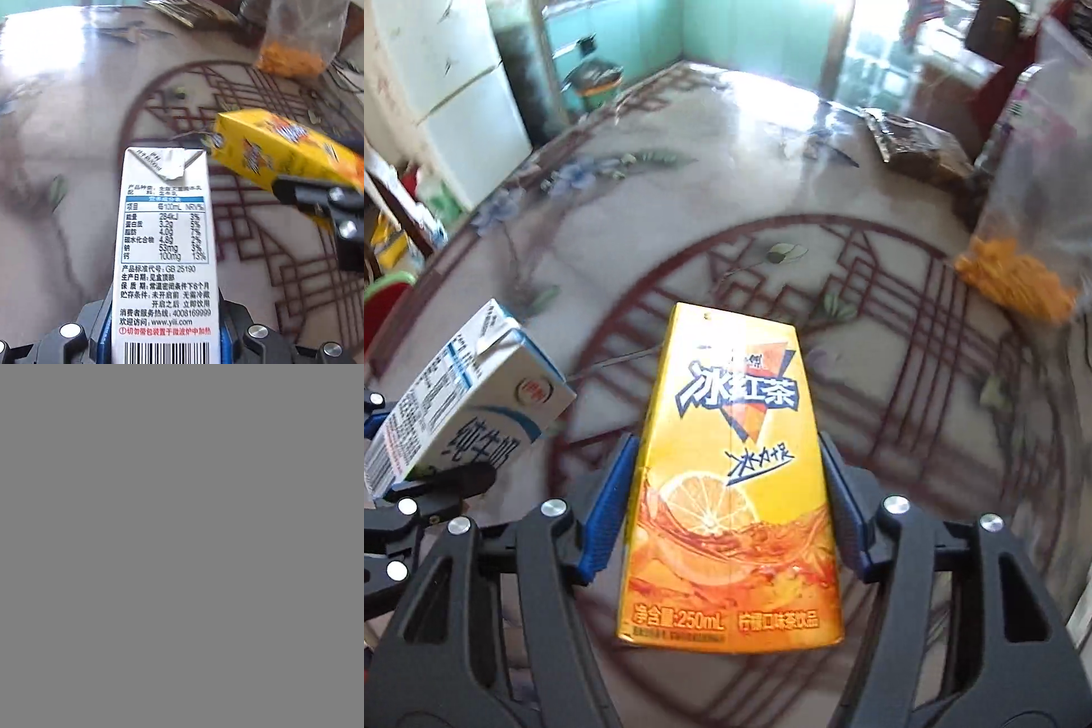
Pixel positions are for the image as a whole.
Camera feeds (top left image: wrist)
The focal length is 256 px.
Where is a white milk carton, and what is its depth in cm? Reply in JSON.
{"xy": [164, 256], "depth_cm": 9.1}
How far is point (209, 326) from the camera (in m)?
0.080
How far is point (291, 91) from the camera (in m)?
0.337
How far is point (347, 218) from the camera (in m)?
0.104
